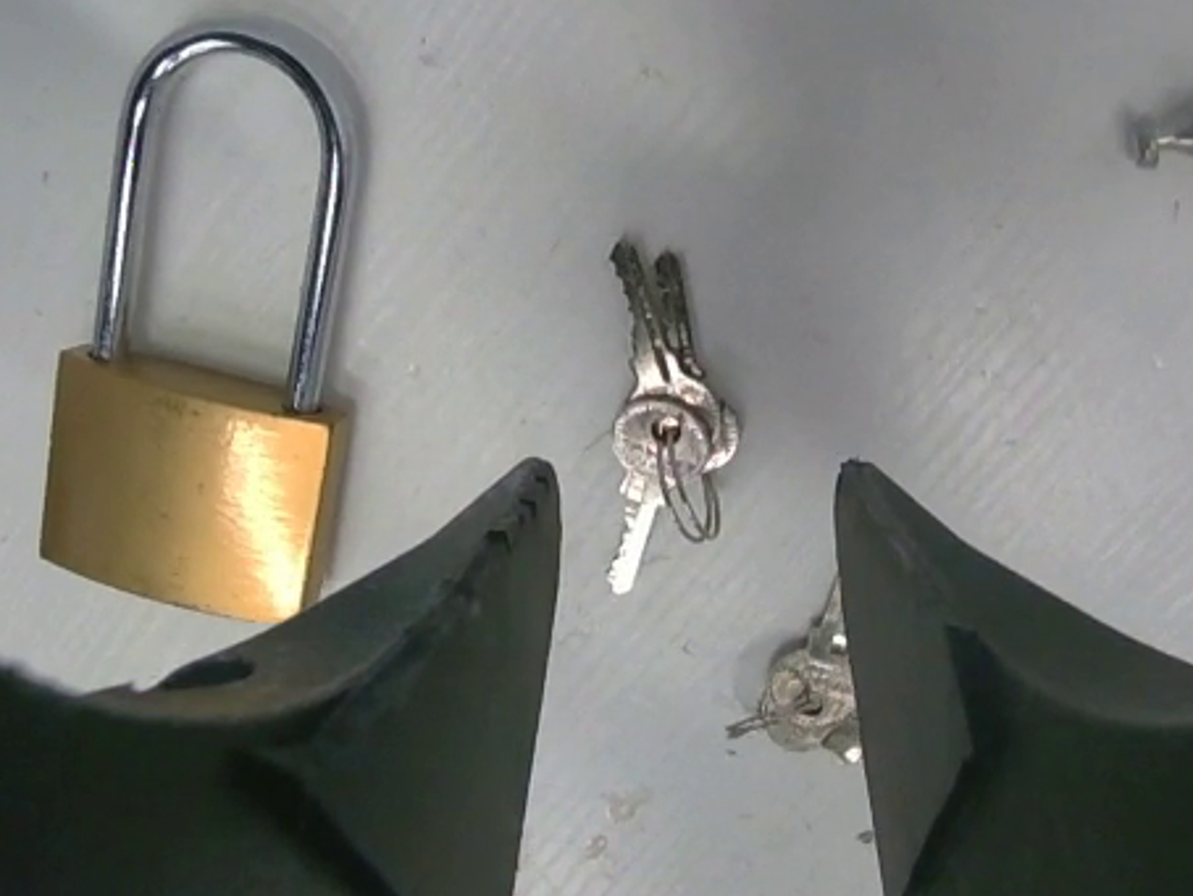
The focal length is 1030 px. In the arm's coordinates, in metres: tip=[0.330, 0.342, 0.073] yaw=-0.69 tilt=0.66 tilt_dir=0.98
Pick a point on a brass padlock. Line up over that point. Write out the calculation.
Brass padlock: pixel (193, 479)
Going straight down, the gripper lands at: (723, 387)
Offset right in the picture ~ -0.102 m
Offset up in the picture ~ -0.016 m
Picture right, in the arm's axes = (cos(yaw), sin(yaw)) = (cos(-0.69), sin(-0.69)) = (0.771, -0.637)
Picture up, in the arm's axes = (-sin(yaw), cos(yaw)) = (0.637, 0.771)
Move = offset right * picture right + offset up * picture up = -0.102 * (0.771, -0.637) + (-0.016) * (0.637, 0.771) = (-0.089, 0.053) m
Target = tip + move = (0.330, 0.342) + (-0.089, 0.053) = (0.241, 0.395) m
Length of the move = sqrt((-0.089)**2 + 0.053**2) = 0.104 m
Lined up before moving (within 0.02 m)? 0.104 >= 0.02, so no
